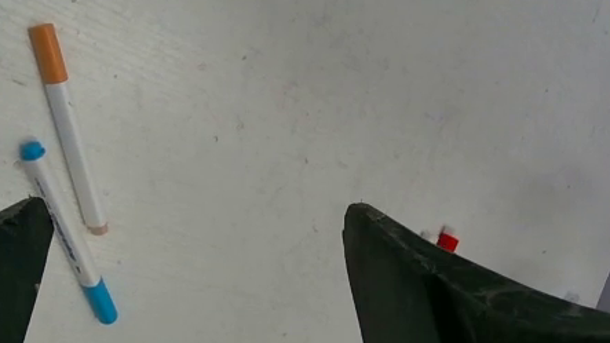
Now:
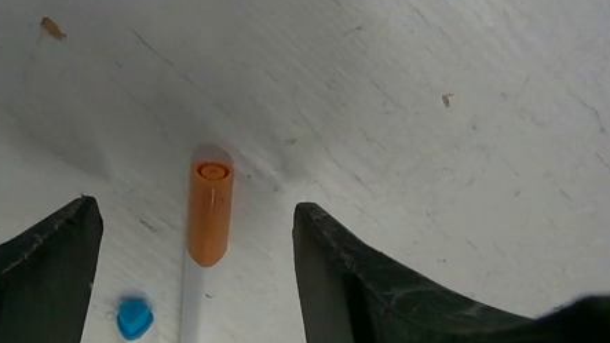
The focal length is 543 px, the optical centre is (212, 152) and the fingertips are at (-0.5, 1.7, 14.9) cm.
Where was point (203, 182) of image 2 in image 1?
[40, 34]
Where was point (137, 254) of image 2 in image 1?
[18, 107]
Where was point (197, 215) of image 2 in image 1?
[44, 58]
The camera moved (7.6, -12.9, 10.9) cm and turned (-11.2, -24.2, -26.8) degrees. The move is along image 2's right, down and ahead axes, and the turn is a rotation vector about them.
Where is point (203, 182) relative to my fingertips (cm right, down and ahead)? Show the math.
In image 1: (40, 34)
Lens distortion: small
Without the rotation = (40, 34) rotated by (11.2, 24.2, 26.8) degrees = (365, -93)
Parallax in y = -93 − 182 = -275 px
Pixels from centre = -93 − 152 = -245 px
Depth = (focal length × move down − pixels from centre × move ahead) / parallax = (543 × (-12.9) − (-245) × 10.9) / (-275) = (-7004.7 − (-2670.5)) / (-275) = -4334.2 / (-275) = 15.8 cm
Right of the camera = (x − centre x) × depth / focal length = (203 − 212) × 15.8 / 543 = -0.3 cm
Down from the camera = (y − centre y) × depth / focal length = (182 − 152) × 15.8 / 543 = 0.9 cm
Offset = (right, down, depth) − fingertips = (-0.3, 0.9, 15.8) − (-0.5, 1.7, 14.9) = (0.2, -0.8, 0.9) cm
If I closed now, would that point be between the fingertips? maybe
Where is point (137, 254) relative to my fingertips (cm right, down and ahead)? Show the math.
In image 1: (18, 107)
Lens distortion: small
Without the rotation = (18, 107) rotated by (11.2, 24.2, 26.8) degrees = (310, -27)
Parallax in y = -27 − 254 = -281 px
Pixels from centre = -27 − 152 = -179 px
Depth = (focal length × move down − pixels from centre × move ahead) / parallax = (543 × (-12.9) − (-179) × 10.9) / (-281) = (-7004.7 − (-1951.1)) / (-281) = -5053.6 / (-281) = 18.0 cm
Right of the camera = (x − centre x) × depth / focal length = (137 − 212) × 18.0 / 543 = -2.5 cm
Down from the camera = (y − centre y) × depth / focal length = (254 − 152) × 18.0 / 543 = 3.4 cm
Offset = (right, down, depth) − fingertips = (-2.5, 3.4, 18.0) − (-0.5, 1.7, 14.9) = (-2.0, 1.7, 3.1) cm
If I closed now, would that point be between the fingertips? no
